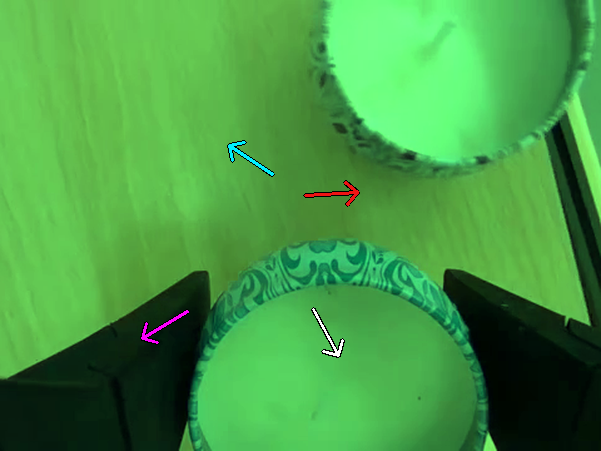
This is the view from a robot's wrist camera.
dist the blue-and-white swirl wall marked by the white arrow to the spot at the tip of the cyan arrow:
7 centimetres
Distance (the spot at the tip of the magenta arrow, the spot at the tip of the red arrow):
8 centimetres
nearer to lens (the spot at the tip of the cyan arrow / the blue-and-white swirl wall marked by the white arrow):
the blue-and-white swirl wall marked by the white arrow
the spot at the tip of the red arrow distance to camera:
13 centimetres
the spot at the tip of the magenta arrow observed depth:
7 centimetres
